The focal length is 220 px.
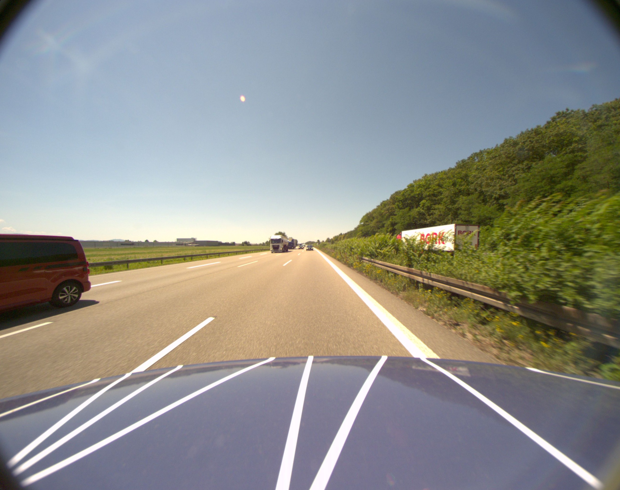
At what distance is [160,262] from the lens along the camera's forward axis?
23.7 metres

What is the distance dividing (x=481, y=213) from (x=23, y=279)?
5147 cm

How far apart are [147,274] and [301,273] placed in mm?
10305

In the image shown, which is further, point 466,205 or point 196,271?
point 466,205

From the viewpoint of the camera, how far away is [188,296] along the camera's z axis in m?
7.57

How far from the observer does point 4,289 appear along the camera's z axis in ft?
15.7

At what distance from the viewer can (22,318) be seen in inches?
222

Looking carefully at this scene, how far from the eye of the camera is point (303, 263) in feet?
61.8

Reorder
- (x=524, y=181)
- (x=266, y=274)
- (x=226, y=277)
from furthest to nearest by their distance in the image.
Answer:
(x=524, y=181), (x=266, y=274), (x=226, y=277)

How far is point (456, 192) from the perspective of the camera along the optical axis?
5065 centimetres

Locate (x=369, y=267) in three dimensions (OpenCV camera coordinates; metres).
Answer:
(3.01, 1.03, 11.15)

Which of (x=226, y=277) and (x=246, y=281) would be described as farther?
(x=226, y=277)

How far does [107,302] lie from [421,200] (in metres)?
83.0

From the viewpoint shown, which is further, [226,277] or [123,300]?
[226,277]

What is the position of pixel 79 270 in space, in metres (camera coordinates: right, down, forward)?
(-6.78, 0.66, 6.36)

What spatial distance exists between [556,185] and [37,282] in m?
52.3

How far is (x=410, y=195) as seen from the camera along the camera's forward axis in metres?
70.4

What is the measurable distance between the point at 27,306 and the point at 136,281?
663 cm

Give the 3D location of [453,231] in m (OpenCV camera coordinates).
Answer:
(15.35, -1.70, 23.46)

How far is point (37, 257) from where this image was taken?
5451 millimetres

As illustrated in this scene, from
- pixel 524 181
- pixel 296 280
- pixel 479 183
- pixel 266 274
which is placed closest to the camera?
pixel 296 280

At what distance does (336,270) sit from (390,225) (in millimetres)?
71771

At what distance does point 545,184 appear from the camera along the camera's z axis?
95.4ft
